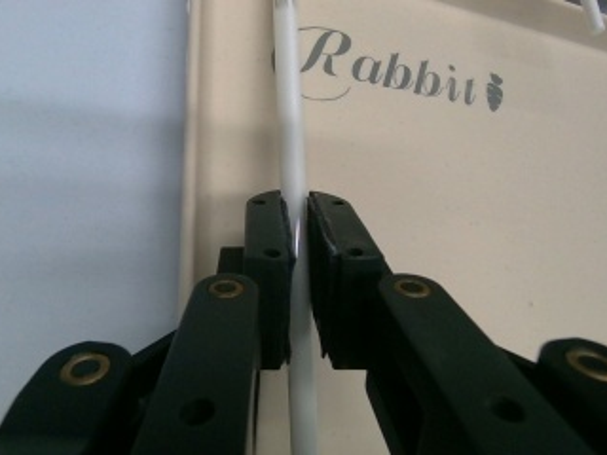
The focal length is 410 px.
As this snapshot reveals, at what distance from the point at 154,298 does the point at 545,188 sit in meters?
0.152

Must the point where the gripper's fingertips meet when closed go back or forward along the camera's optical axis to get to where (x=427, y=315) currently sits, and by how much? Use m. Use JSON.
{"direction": "back", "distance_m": 0.045}

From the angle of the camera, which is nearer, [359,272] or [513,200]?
[359,272]

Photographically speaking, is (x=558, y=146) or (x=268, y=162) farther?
(x=558, y=146)

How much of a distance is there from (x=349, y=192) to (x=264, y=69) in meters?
0.048

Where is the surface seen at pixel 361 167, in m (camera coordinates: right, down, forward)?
(0.018, -0.019, 0.134)

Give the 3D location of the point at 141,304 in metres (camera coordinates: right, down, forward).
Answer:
(-0.040, 0.019, 0.099)

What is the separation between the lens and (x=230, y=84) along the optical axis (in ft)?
0.407

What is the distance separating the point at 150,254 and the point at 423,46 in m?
0.130

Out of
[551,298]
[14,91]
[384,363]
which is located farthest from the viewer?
[551,298]

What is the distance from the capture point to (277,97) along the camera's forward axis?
126 millimetres

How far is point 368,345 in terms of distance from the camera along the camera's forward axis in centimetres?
8.0

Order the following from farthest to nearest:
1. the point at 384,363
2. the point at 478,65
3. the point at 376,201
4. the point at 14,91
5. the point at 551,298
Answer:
the point at 478,65, the point at 551,298, the point at 376,201, the point at 14,91, the point at 384,363

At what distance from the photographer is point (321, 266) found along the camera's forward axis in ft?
0.283

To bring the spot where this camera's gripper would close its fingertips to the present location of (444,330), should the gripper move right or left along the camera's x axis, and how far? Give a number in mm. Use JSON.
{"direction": "right", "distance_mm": 21}

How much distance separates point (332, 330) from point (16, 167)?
8.5cm

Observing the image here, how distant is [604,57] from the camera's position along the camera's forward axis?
0.217 metres

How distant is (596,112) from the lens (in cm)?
20.0

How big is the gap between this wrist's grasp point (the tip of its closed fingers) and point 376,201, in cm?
3.2

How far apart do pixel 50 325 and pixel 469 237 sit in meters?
0.128

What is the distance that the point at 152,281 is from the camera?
0.101 meters

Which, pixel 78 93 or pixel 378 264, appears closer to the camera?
pixel 378 264

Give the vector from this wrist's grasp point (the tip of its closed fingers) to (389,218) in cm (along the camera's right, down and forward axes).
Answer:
(2.7, -0.5, 2.1)

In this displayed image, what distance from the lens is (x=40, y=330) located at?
0.289 ft

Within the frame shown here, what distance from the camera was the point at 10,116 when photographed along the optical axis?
0.097 metres

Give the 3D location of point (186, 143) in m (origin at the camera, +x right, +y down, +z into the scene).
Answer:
(-0.031, -0.022, 0.105)

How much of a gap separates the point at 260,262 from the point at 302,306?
0.075 feet
